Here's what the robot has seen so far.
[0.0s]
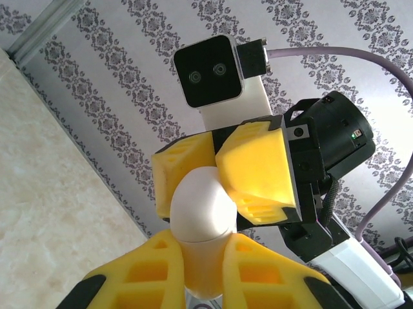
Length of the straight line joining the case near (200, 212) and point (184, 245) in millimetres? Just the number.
12
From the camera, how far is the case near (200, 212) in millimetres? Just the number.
85
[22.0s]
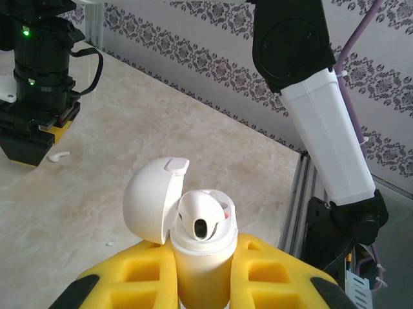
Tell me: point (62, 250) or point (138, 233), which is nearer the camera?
point (138, 233)
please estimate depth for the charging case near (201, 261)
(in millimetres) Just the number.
71
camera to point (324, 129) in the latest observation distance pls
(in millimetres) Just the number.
278
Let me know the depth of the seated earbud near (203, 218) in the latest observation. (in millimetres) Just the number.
72
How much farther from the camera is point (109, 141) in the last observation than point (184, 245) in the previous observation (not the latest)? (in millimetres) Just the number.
387
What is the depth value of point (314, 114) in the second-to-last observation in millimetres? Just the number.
226
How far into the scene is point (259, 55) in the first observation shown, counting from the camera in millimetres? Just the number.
171
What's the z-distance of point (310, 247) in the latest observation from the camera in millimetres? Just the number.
426
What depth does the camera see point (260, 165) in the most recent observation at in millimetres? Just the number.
555
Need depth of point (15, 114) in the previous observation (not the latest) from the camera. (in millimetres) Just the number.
551
